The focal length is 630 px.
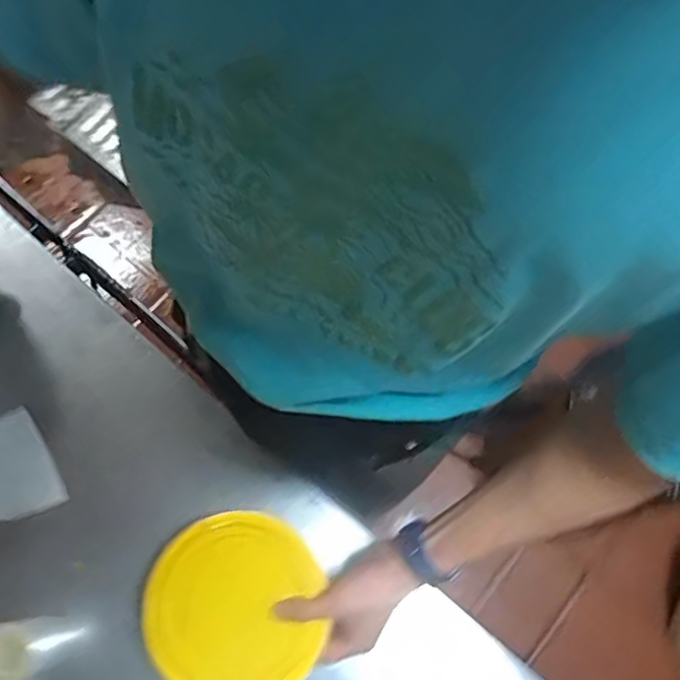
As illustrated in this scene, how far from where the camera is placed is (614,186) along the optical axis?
0.25 m

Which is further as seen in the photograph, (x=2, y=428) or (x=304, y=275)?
(x=2, y=428)

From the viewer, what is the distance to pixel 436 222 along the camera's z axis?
28.8 centimetres

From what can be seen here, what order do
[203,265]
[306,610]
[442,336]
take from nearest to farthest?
1. [442,336]
2. [203,265]
3. [306,610]

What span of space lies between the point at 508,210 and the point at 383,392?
19.5 cm

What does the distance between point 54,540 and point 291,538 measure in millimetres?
253

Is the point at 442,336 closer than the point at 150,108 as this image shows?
No

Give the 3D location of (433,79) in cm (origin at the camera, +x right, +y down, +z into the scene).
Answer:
(3.4, -9.5, 23.6)

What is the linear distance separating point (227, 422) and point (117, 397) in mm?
129

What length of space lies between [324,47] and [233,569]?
0.47 meters

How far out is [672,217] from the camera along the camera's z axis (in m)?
0.25

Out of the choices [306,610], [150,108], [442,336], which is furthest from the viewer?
[306,610]

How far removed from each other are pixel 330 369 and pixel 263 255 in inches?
4.19

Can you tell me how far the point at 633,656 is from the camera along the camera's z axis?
4.703 ft

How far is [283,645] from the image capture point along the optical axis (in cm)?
55.0

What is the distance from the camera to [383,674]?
0.63 m

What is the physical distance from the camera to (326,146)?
278mm

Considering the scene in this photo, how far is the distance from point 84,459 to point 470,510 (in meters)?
0.42

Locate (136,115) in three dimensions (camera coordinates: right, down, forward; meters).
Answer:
(-0.107, -0.118, 0.336)

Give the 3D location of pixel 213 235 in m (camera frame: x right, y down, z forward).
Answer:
(-0.077, -0.063, 0.384)

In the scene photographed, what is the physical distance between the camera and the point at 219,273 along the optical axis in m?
0.42

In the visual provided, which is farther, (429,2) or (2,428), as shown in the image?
(2,428)

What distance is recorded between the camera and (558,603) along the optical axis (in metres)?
1.40
